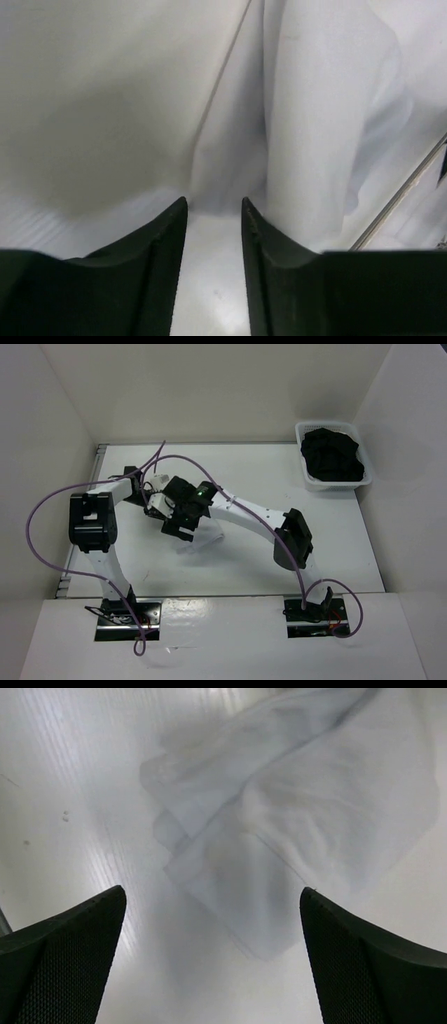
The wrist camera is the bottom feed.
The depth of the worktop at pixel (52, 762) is 23.6 cm.
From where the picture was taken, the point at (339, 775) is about 25.0 cm away.
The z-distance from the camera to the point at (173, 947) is 30.7 cm.
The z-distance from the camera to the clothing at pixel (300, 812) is 25.8 cm.
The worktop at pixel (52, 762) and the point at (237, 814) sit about 14.3 cm from each other.
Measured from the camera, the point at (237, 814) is 25.6 cm away.
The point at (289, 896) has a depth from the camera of 28.4 cm.
